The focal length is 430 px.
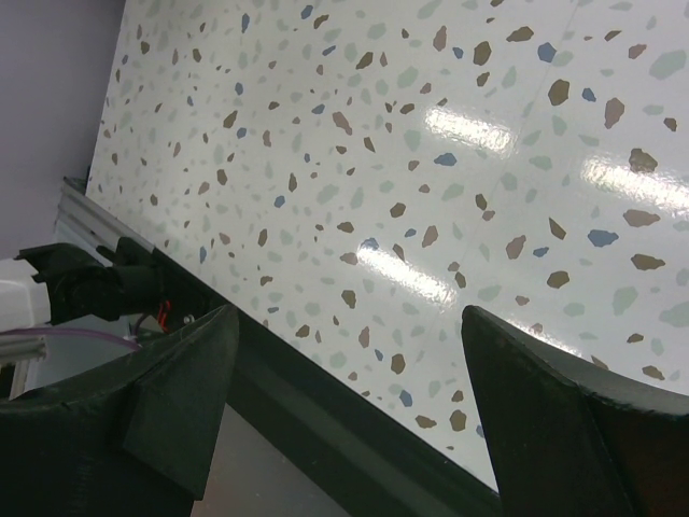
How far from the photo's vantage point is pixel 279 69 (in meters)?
0.453

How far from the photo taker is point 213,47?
505 mm

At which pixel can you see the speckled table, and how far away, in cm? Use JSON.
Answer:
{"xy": [431, 162], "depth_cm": 36.8}

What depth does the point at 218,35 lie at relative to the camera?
0.500 metres

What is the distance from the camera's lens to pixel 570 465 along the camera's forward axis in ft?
0.249

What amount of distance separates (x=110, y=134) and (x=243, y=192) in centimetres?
29.8

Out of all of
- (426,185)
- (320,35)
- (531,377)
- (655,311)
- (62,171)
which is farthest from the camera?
(62,171)

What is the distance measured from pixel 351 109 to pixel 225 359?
0.331 metres

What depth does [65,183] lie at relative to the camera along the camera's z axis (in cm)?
69.2

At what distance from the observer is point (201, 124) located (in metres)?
0.520

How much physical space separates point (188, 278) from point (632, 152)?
48.1 centimetres

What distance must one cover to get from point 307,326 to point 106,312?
0.773 feet

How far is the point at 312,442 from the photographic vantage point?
43.7cm

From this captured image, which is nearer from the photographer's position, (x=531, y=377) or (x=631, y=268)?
(x=531, y=377)

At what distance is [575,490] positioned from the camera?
74 millimetres

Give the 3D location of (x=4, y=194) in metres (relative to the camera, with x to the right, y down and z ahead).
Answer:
(-0.528, -0.107, 0.634)

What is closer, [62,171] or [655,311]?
[655,311]

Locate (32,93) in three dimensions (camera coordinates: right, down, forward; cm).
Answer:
(-46.2, -24.8, 60.3)
